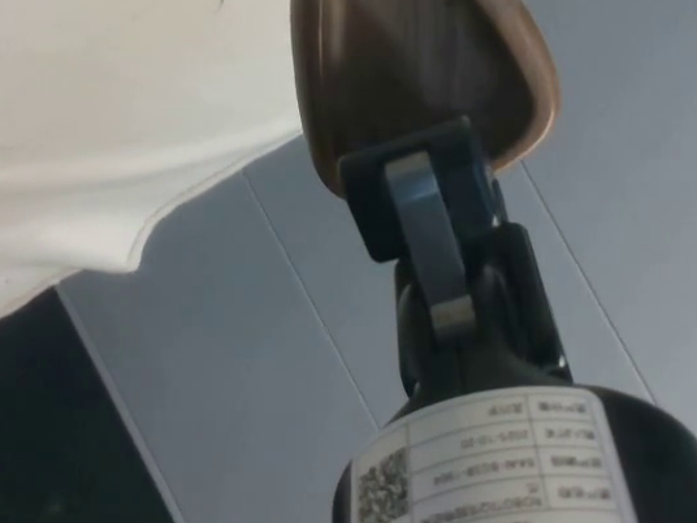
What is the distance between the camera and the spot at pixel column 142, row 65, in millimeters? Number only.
395
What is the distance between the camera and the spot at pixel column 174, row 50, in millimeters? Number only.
395
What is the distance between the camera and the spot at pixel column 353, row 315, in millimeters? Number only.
1266
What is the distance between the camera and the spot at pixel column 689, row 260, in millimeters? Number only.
1149
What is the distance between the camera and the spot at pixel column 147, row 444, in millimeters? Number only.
1390
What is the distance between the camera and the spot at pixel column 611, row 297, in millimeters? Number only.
1181
